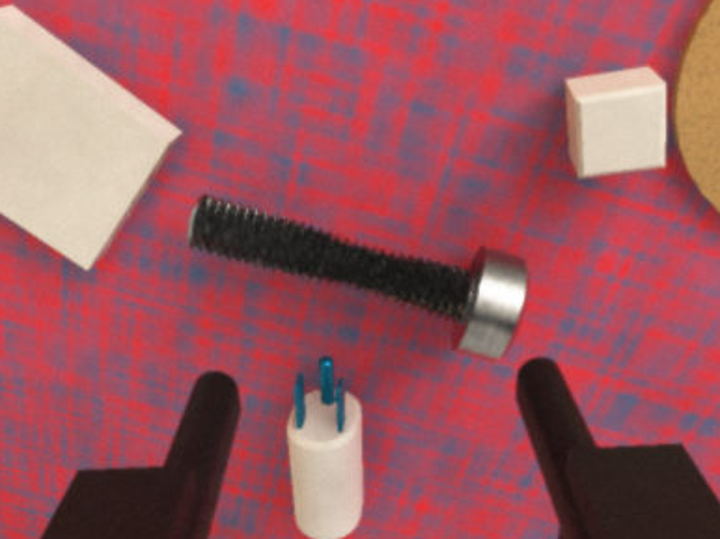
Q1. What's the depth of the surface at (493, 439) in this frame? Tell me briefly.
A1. The surface at (493, 439) sits 22.5 cm from the camera.

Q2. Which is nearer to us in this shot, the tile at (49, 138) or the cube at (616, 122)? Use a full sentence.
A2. Depth-wise, of the tile at (49, 138) and the cube at (616, 122), the nearer is the cube.

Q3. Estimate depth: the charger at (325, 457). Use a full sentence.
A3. The range from the camera to the charger at (325, 457) is 20.1 cm.

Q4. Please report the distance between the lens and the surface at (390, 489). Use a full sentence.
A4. The camera sees the surface at (390, 489) at a depth of 24.4 cm.

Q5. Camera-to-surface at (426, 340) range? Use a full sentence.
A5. Along the camera's viewing axis, the surface at (426, 340) is 20.9 cm out.

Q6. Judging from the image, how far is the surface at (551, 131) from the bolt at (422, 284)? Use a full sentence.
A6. The vector from the surface at (551, 131) to the bolt at (422, 284) has a length of 5.2 cm.

